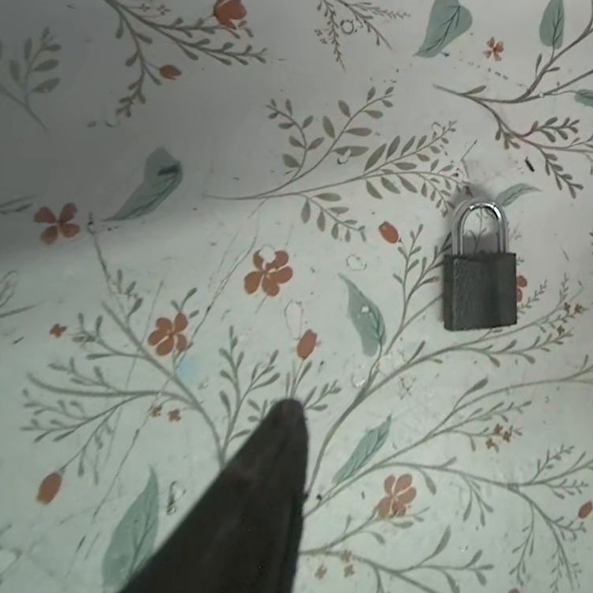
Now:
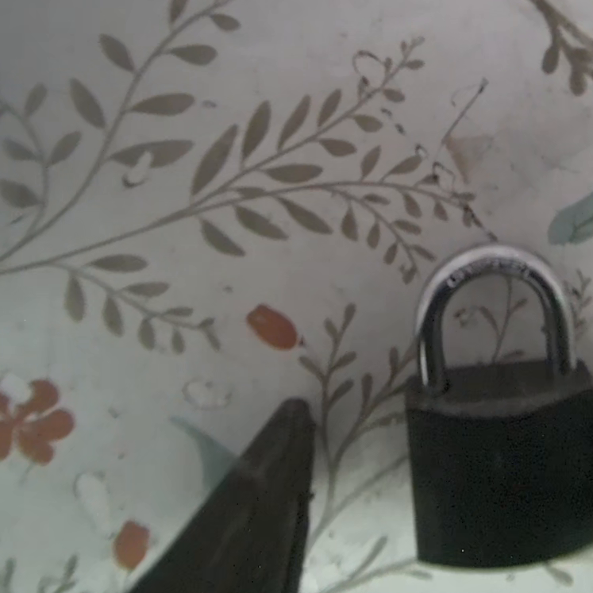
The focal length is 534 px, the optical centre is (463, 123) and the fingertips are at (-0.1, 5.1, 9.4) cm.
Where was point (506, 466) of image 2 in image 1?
[488, 282]
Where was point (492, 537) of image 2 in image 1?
[481, 315]
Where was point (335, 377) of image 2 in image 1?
[411, 258]
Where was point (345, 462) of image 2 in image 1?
[411, 301]
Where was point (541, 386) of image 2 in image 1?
[497, 253]
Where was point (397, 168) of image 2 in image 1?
[443, 169]
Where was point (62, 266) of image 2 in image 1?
[303, 195]
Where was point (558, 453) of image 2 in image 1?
[503, 279]
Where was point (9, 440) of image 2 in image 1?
[258, 282]
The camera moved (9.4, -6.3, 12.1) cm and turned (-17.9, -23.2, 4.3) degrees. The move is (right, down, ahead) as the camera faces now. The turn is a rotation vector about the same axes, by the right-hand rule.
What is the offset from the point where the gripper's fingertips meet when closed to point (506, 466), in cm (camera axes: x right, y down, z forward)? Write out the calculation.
Match in image 1: (488, 282)
Lens distortion: small
With the camera's turn undone = (488, 282) rotated by (17.9, 23.2, -4.3) degrees = (724, 105)
Shift in y = 105 - 466 = -361 px
Pixels from centre = 105 - 123 = -18 px
Depth = (focal length · move down - pixels from centre · move ahead) / shift = (534 · (-6.3) - (-18) · 12.1) / (-361) = (-3364.2 - (-217.8)) / (-361) = -3146.4 / (-361) = 8.7 cm
Right of the camera ≈ 0.7 cm
Down from the camera ≈ 5.2 cm
From the fingertips = (right, down, depth) - fingertips = (0.7, 5.2, 8.7) - (-0.1, 5.1, 9.4) = (0.8, 0.1, -0.7) cm
Between the fingers? yes
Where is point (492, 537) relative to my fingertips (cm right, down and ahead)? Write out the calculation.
Match in image 1: (481, 315)
Lens distortion: small
With the camera's turn undone = (481, 315) rotated by (17.9, 23.2, -4.3) degrees = (716, 138)
Shift in y = 138 - 537 = -399 px
Pixels from centre = 138 - 123 = 15 px
Depth = (focal length · move down - pixels from centre · move ahead) / shift = (534 · (-6.3) - 15 · 12.1) / (-399) = (-3364.2 - 181.5) / (-399) = -3545.7 / (-399) = 8.9 cm
Right of the camera ≈ 0.5 cm
Down from the camera ≈ 6.5 cm
From the fingertips = (right, down, depth) - fingertips = (0.5, 6.5, 8.9) - (-0.1, 5.1, 9.4) = (0.6, 1.4, -0.5) cm
Between the fingers? yes
